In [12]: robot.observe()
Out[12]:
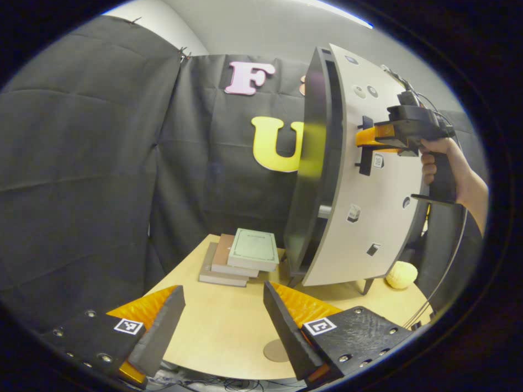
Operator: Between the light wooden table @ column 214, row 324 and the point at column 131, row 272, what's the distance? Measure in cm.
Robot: Roughly 68.1 centimeters.
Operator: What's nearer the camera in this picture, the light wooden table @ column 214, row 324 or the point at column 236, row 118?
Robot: The light wooden table @ column 214, row 324.
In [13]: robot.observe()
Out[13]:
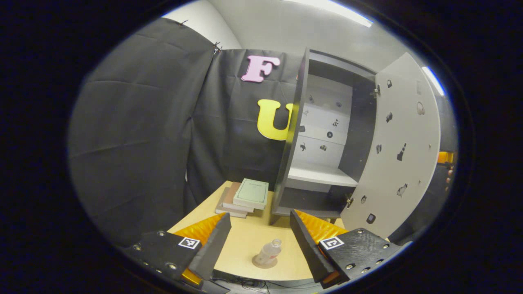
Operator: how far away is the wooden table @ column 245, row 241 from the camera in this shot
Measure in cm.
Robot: Roughly 44.2 centimeters.
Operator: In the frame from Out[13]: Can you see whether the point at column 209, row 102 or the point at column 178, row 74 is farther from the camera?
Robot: The point at column 209, row 102.
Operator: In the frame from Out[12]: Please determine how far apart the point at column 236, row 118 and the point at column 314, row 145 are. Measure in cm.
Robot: Roughly 54.7 centimeters.
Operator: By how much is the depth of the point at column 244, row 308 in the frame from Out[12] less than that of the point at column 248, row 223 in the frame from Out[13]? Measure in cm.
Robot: 12.6 centimeters.
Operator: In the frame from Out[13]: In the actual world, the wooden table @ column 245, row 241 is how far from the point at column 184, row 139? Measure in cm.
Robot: Roughly 86.7 centimeters.
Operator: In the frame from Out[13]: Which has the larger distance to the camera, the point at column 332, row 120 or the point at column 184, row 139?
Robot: The point at column 184, row 139.
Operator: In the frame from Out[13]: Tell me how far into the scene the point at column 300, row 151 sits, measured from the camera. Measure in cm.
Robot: Roughly 76.6 centimeters.
